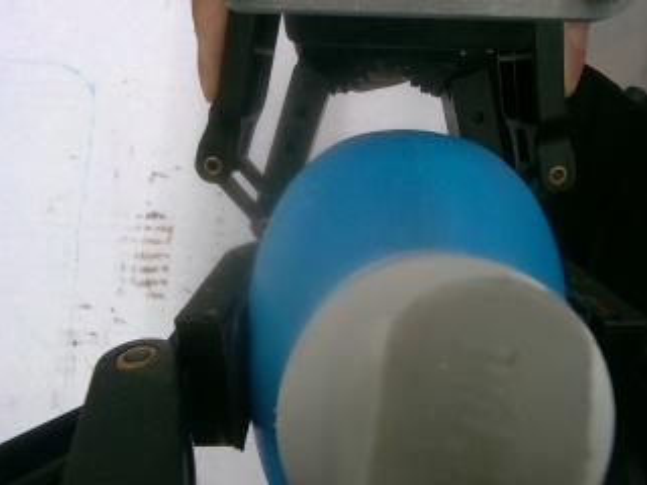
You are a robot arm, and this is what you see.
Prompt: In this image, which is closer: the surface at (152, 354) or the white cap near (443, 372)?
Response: the white cap near (443, 372)

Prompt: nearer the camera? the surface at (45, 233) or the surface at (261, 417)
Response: the surface at (261, 417)

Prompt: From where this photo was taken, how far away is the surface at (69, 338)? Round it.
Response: 37 centimeters

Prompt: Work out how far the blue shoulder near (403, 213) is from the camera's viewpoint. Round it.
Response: 7 centimeters

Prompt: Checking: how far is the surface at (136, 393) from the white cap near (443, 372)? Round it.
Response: 4 centimeters

